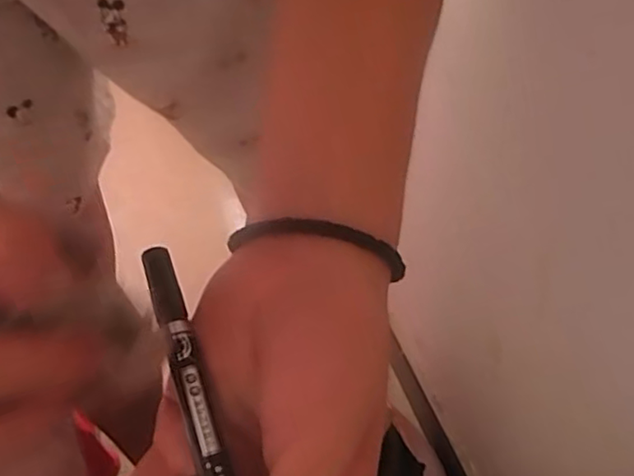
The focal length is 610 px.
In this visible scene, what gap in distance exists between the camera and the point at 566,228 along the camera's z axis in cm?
43.6

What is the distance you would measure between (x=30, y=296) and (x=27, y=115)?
1.101ft

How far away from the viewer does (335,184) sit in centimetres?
22.1

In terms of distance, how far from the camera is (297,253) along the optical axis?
20.7 centimetres

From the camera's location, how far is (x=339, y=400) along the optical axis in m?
0.180

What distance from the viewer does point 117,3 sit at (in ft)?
1.404

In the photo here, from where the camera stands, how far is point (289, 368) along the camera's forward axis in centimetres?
18.3

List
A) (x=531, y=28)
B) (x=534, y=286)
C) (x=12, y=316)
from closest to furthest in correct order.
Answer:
(x=12, y=316)
(x=531, y=28)
(x=534, y=286)

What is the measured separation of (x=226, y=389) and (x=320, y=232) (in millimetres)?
61

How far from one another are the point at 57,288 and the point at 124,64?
30.8 cm

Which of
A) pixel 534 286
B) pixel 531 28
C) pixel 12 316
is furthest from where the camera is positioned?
pixel 534 286

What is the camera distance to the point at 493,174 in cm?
47.8

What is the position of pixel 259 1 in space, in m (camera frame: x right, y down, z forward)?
(-0.035, -0.158, 0.438)

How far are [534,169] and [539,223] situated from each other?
4.1cm

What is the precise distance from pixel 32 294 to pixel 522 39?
0.378 meters

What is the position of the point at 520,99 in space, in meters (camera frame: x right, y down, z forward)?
(0.153, -0.101, 0.447)

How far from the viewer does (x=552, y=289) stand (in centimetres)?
47.5

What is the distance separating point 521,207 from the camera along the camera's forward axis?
464 mm

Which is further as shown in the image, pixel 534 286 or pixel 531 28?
pixel 534 286

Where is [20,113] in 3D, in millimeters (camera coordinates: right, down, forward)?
(-199, -82, 460)
